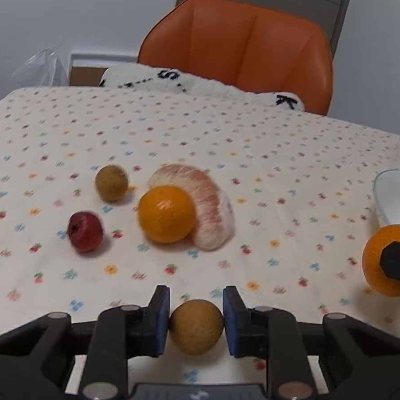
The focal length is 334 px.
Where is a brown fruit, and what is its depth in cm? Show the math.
Location: (195, 327)
Edge pixels: (173, 342), (219, 309)
Apparent span = √((219 − 173)² + (342 − 309)²) = 57 px
Physical span ≈ 2.4 cm
Depth = focal length × physical span / apparent span = 334 × 2.4 / 57 = 14.1 cm
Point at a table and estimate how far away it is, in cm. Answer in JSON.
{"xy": [22, 184], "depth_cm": 24.5}
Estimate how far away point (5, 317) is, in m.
0.153
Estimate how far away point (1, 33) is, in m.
1.293
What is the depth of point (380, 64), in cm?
122.5
